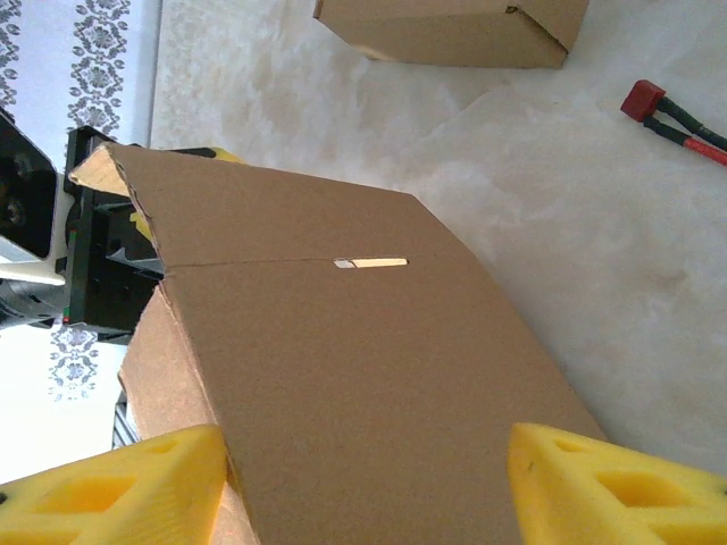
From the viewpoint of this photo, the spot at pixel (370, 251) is 162 mm away.
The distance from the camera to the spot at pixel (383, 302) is 146 mm.
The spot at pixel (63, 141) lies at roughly 677 mm from the camera.
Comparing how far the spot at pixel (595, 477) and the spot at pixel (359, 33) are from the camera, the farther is the spot at pixel (359, 33).
